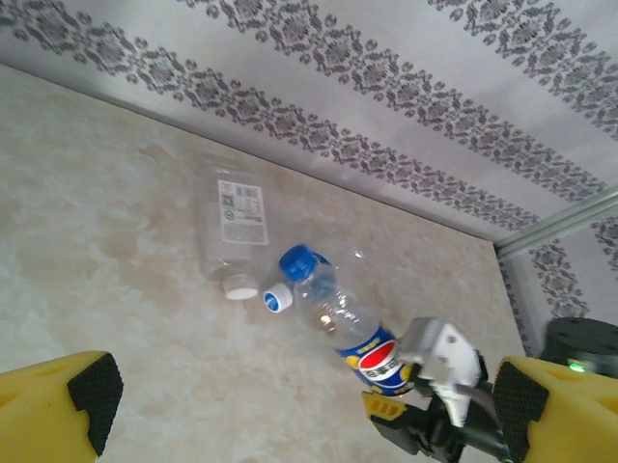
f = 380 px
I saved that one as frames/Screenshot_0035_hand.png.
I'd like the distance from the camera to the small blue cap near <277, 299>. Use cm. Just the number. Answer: 45.0
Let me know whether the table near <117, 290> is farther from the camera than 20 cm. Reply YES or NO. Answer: YES
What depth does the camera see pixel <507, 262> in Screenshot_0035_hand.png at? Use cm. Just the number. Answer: 89.0
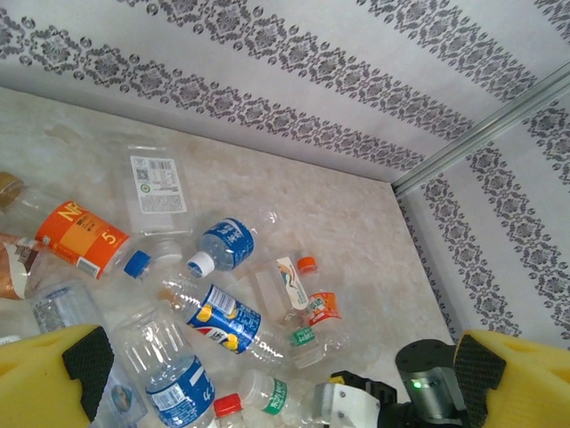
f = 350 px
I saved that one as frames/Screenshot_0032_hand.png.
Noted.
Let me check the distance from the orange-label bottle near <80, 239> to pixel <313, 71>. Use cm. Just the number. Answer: 42.0
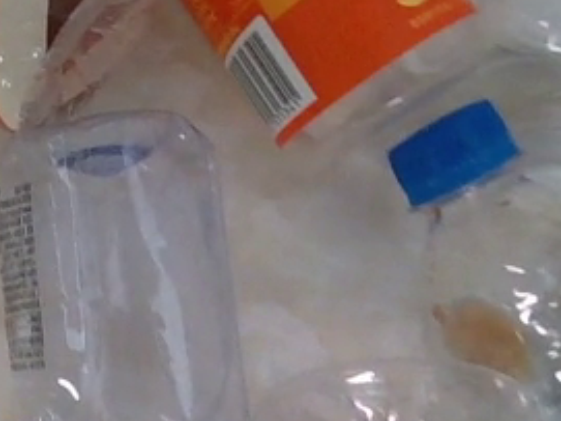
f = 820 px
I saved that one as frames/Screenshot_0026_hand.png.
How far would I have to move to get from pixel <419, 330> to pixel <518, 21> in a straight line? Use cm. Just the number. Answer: 9.1
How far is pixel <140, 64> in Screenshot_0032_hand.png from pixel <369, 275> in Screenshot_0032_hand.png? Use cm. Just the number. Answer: 53.7
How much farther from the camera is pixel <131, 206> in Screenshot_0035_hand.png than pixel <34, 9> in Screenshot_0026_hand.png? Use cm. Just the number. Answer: 28.7
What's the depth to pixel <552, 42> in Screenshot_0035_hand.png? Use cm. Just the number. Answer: 46.0
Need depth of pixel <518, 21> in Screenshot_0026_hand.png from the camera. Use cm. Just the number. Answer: 23.0
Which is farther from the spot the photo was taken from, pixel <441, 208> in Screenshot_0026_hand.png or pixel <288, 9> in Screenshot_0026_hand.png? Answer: pixel <441, 208> in Screenshot_0026_hand.png
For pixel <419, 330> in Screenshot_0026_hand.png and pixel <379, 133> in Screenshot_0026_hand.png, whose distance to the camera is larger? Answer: pixel <419, 330> in Screenshot_0026_hand.png
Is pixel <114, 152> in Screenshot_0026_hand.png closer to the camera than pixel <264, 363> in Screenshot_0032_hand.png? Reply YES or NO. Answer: YES
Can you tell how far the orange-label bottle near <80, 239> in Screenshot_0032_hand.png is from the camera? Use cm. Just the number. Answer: 36.4
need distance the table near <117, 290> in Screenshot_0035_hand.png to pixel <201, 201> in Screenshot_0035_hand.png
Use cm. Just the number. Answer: 16.1
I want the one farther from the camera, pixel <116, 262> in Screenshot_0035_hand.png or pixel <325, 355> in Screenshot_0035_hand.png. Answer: pixel <325, 355> in Screenshot_0035_hand.png
